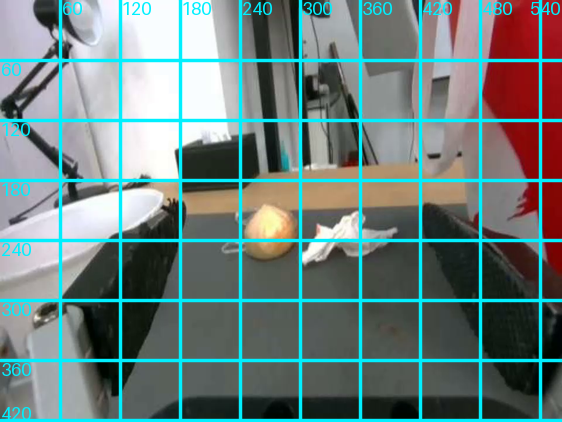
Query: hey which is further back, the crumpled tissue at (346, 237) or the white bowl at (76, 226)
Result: It would be the white bowl.
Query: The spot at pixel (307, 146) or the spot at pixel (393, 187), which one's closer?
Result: The spot at pixel (393, 187) is closer.
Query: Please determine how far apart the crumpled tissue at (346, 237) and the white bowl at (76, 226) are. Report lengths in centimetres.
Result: About 43.5 cm apart.
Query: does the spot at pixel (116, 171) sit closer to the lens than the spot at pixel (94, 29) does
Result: No.
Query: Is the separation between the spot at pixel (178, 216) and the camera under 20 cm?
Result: Yes.
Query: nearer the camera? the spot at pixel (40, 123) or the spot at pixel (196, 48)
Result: That's the spot at pixel (196, 48).
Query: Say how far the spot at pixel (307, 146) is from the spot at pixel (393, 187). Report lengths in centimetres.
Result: Roughly 93.7 cm.
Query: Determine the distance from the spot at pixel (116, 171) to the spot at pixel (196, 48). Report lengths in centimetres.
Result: Just about 48.0 cm.
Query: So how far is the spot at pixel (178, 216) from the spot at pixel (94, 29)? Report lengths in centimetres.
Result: About 85.6 cm, straight-line.
